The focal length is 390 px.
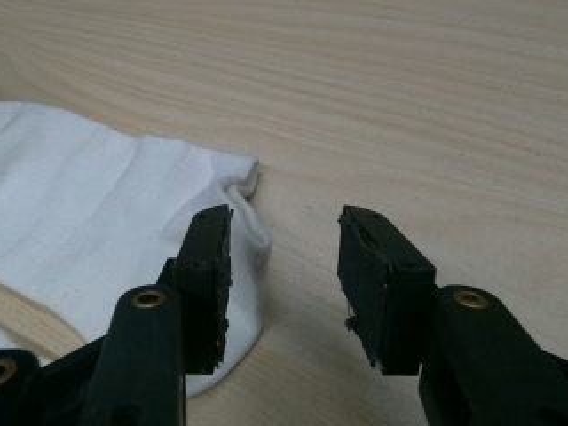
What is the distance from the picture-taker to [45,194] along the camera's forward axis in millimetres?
159

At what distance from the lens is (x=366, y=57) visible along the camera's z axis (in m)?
0.189

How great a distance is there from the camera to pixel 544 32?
18.8 centimetres

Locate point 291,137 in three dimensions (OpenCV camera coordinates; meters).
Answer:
(0.003, -0.032, 0.166)

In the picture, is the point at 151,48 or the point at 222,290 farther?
the point at 151,48

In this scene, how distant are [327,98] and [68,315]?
138 mm

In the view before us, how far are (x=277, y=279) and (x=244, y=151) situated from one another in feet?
0.196

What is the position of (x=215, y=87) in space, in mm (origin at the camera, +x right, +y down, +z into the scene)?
(-34, -61, 187)

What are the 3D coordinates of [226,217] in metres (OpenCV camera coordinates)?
(-0.014, 0.001, 0.093)

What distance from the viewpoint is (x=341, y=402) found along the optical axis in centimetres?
11.2

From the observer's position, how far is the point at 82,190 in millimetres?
159

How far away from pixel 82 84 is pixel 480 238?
0.200 metres

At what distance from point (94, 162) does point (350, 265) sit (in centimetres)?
12.9

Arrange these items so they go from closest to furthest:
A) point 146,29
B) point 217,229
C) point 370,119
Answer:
point 217,229 → point 370,119 → point 146,29

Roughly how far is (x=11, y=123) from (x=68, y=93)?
33 mm

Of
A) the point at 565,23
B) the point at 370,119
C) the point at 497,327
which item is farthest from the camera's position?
the point at 565,23

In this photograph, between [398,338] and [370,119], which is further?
[370,119]

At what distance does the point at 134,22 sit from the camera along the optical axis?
223mm

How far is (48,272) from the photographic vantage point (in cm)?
13.9

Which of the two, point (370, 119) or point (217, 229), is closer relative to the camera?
point (217, 229)

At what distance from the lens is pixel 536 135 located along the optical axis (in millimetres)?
157

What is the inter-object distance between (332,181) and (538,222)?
0.231 ft

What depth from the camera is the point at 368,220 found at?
0.091 meters
